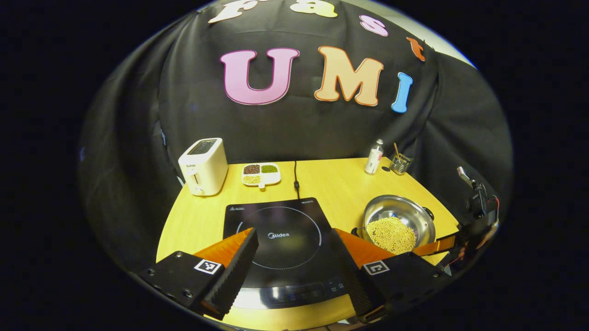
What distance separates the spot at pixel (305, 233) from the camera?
0.309 meters

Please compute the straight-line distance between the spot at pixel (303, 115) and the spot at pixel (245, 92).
0.262 meters

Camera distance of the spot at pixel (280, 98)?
0.512 meters

